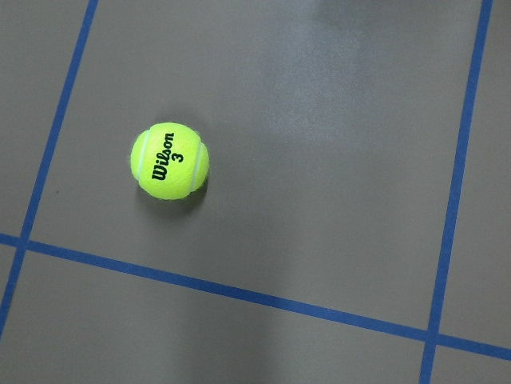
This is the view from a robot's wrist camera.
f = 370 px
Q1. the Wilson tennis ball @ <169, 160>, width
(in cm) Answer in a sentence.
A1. In reality, the Wilson tennis ball @ <169, 160> is 6.4 centimetres wide.

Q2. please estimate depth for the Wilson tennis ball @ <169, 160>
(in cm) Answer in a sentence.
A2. Relative to the camera, the Wilson tennis ball @ <169, 160> sits at a depth of 30.5 centimetres.

